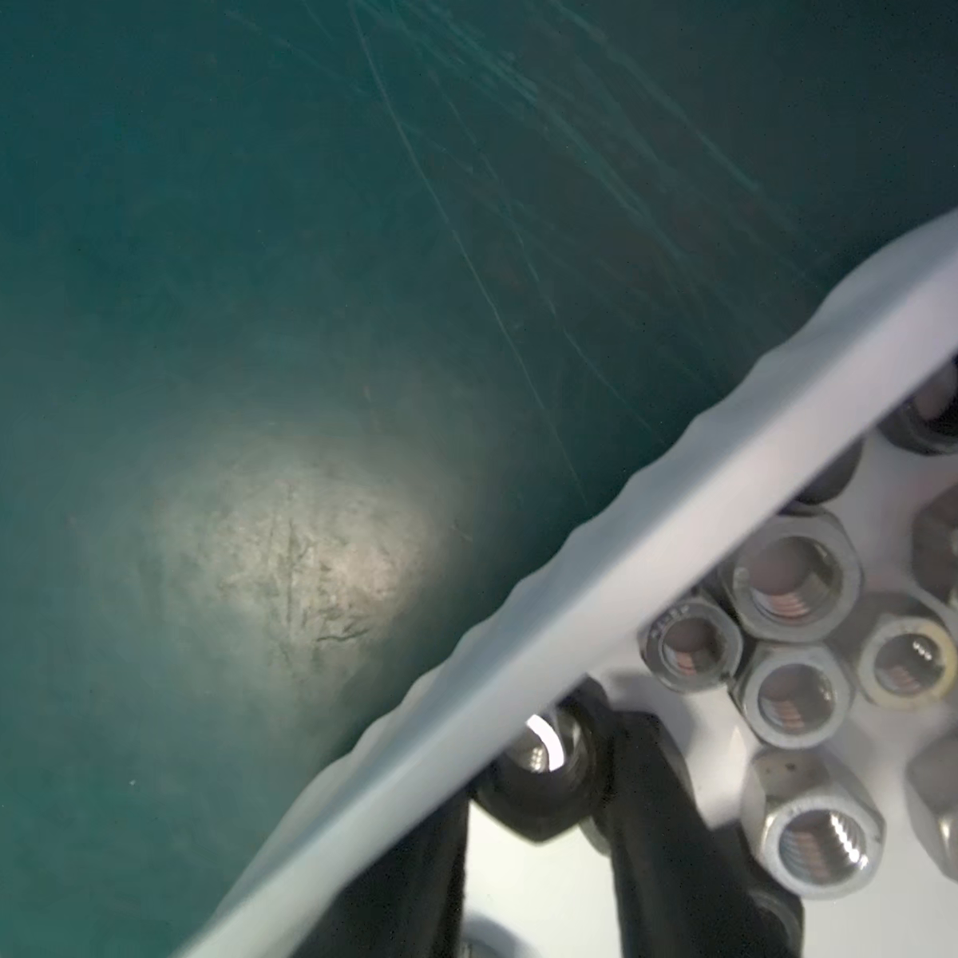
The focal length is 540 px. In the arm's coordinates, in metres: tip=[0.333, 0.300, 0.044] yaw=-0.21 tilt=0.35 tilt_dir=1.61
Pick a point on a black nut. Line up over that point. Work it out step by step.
Black nut: at (536, 775)
Going straight down, the gripper lands at: (547, 778)
Error right in the image ≈ -0.002 m
Error up in the image ≈ 0.005 m
Image right, in the arm's axes = (cos(yaw), sin(yaw)) = (cos(-0.21), sin(-0.21)) = (0.978, -0.208)
Image up, in the arm's axes = (-sin(yaw), cos(yaw)) = (0.208, 0.978)
Move = error right · image right + error up · image up = -0.002 · (0.978, -0.208) + 0.005 · (0.208, 0.978) = (-0.001, 0.005) m
Target = tip + move = (0.333, 0.300) + (-0.001, 0.005) = (0.332, 0.305) m
Distance to move = √((-0.001)² + 0.005²) = 0.005 m
Lined up to begin with (within 0.02 m)? 0.005 < 0.02, so yes
